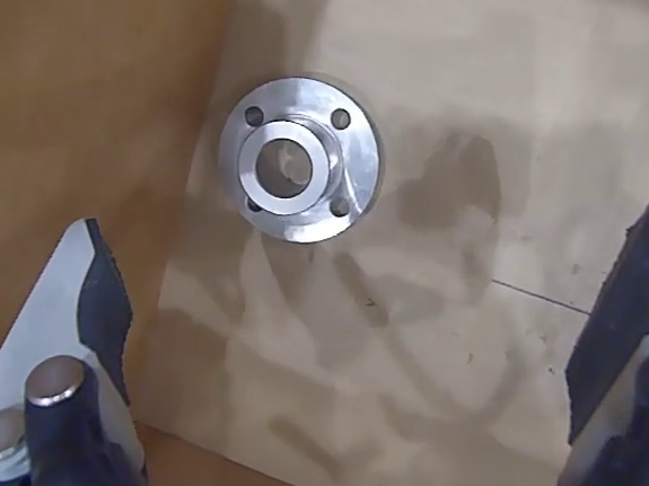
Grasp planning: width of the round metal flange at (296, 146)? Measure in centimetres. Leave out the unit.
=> 5.8
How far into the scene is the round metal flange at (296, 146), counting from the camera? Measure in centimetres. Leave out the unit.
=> 19.1
